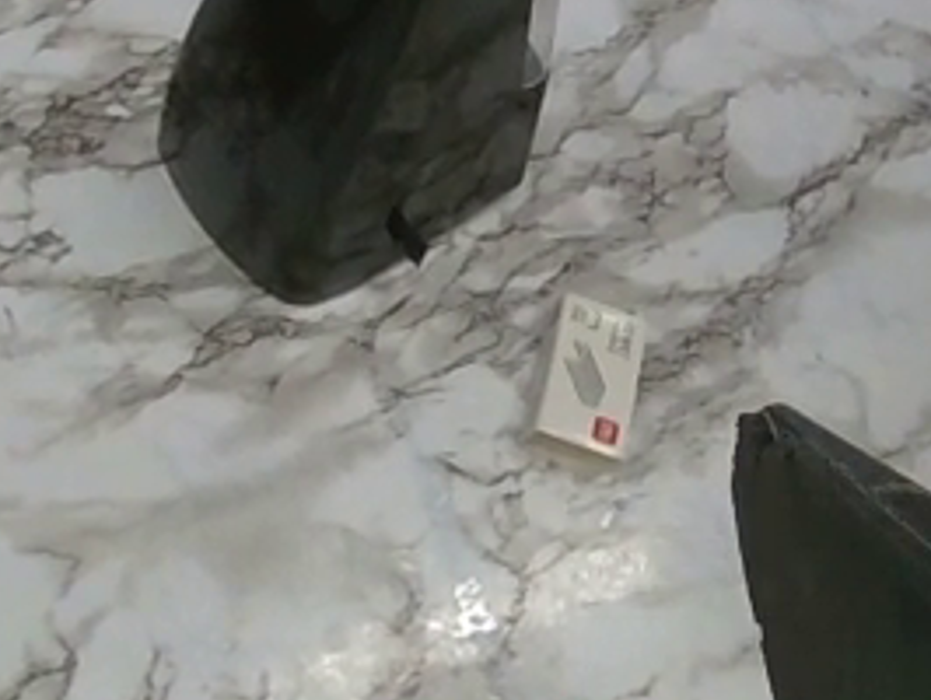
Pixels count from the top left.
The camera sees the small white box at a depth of eighteen inches.
